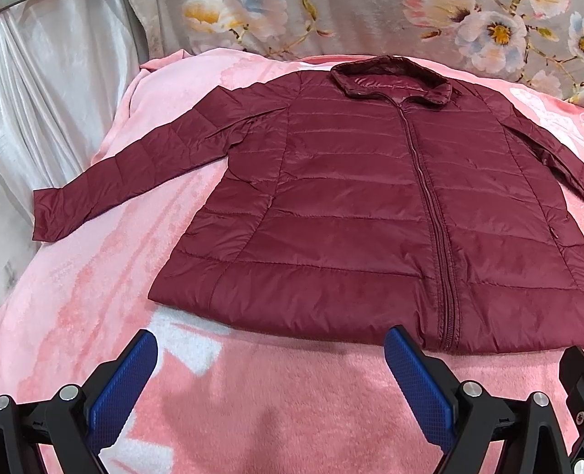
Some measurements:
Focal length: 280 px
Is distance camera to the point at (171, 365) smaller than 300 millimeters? Yes
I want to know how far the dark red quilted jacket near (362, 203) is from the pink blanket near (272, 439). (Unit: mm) Straight line: 229 millimeters.
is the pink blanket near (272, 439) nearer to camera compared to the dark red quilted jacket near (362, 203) Yes
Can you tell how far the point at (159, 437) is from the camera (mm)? Looks like 166 millimeters.
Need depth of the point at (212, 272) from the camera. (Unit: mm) Approximately 239 millimeters.
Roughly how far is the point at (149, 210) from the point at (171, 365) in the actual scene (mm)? Best guess: 225 millimeters.
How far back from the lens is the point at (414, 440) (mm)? 149 millimeters from the camera.
